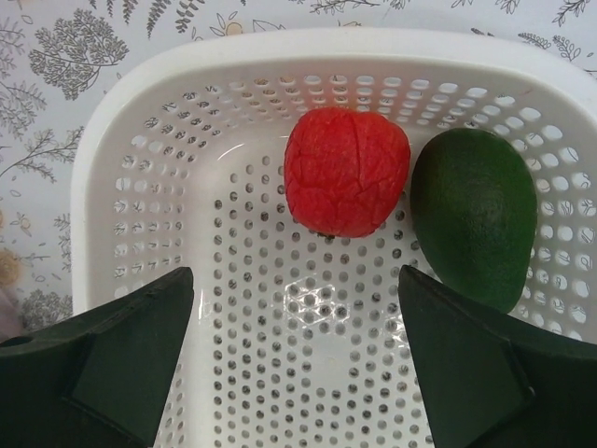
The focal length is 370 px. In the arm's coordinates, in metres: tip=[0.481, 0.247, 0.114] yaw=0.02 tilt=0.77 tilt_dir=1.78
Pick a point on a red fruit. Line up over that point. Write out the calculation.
Red fruit: pixel (347, 158)
Where the gripper would land: (321, 243)
Gap right in the image: about 0.019 m
Gap up in the image: about 0.049 m
Image right, in the arm's axes = (cos(yaw), sin(yaw)) = (cos(0.02), sin(0.02)) = (1.000, 0.020)
Image up, in the arm's axes = (-sin(yaw), cos(yaw)) = (-0.020, 1.000)
Move = gap right * image right + gap up * image up = 0.019 * (1.000, 0.020) + 0.049 * (-0.020, 1.000) = (0.018, 0.049) m
Target = tip + move = (0.481, 0.247) + (0.018, 0.049) = (0.499, 0.296) m
Length of the move = sqrt(0.018^2 + 0.049^2) = 0.052 m
Lined up before moving (within 0.02 m)? 0.052 >= 0.02, so no
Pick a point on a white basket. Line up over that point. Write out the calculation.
White basket: pixel (295, 358)
Where the gripper would land: (321, 243)
Gap right in the image: about -0.018 m
Gap up in the image: about -0.081 m
Image right, in the arm's axes = (cos(yaw), sin(yaw)) = (cos(0.02), sin(0.02)) = (1.000, 0.020)
Image up, in the arm's axes = (-sin(yaw), cos(yaw)) = (-0.020, 1.000)
Move = gap right * image right + gap up * image up = -0.018 * (1.000, 0.020) + (-0.081) * (-0.020, 1.000) = (-0.016, -0.081) m
Target = tip + move = (0.481, 0.247) + (-0.016, -0.081) = (0.465, 0.166) m
Length of the move = sqrt((-0.016)^2 + (-0.081)^2) = 0.083 m
Lined up before moving (within 0.02 m)? 0.083 >= 0.02, so no
